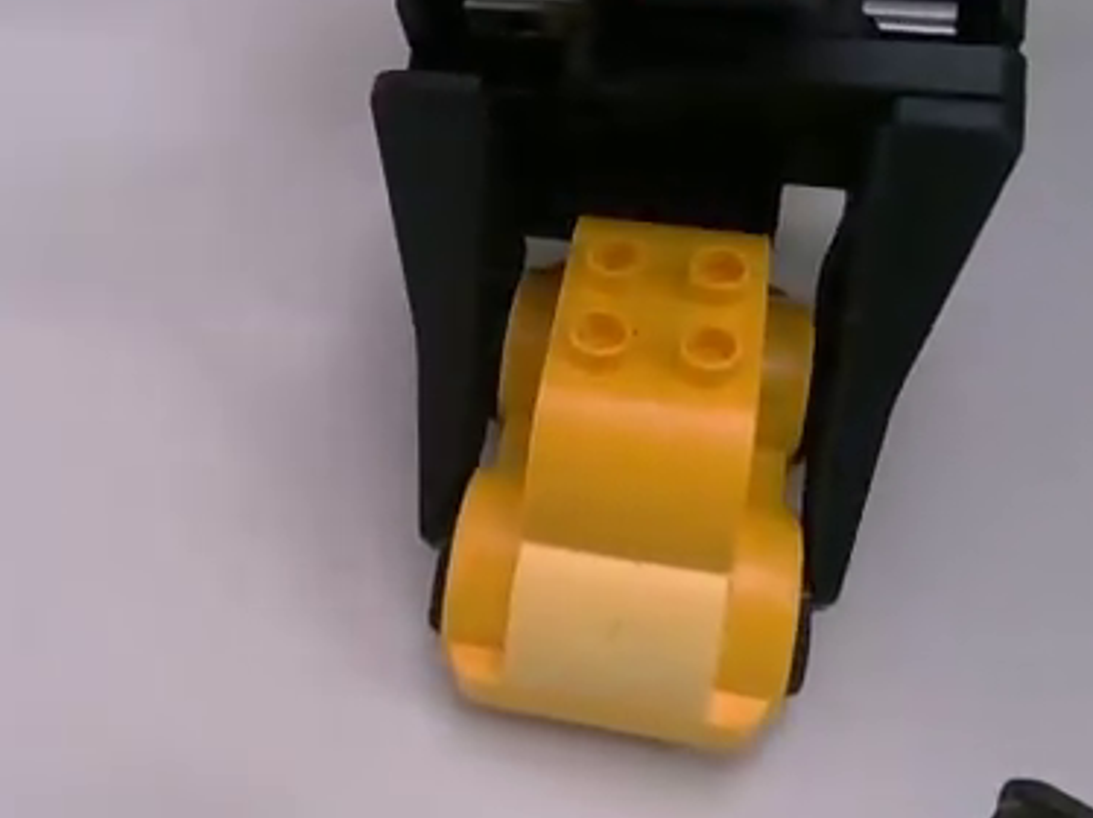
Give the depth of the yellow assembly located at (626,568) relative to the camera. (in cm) 17.3 centimetres.
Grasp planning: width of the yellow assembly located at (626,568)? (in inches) 1.9 inches.
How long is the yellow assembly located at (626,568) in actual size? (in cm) 8.0 centimetres.
